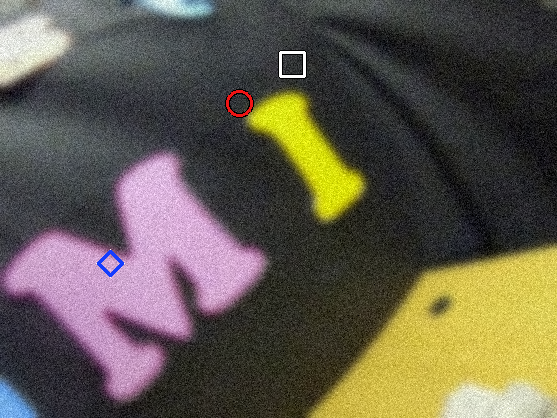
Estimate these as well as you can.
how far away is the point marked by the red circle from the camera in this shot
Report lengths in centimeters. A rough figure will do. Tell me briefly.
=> Roughly 61 centimeters.
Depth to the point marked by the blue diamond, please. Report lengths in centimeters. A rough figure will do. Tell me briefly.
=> 43 centimeters.
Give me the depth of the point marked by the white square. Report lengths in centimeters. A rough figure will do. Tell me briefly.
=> Roughly 70 centimeters.
